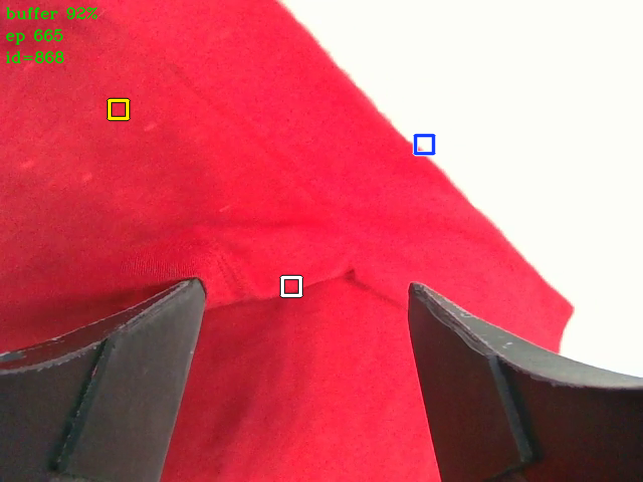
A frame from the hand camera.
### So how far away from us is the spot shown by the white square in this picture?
0.230 metres

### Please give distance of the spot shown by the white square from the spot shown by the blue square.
0.176 metres

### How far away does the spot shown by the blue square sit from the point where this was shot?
0.325 metres

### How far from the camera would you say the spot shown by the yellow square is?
0.174 metres

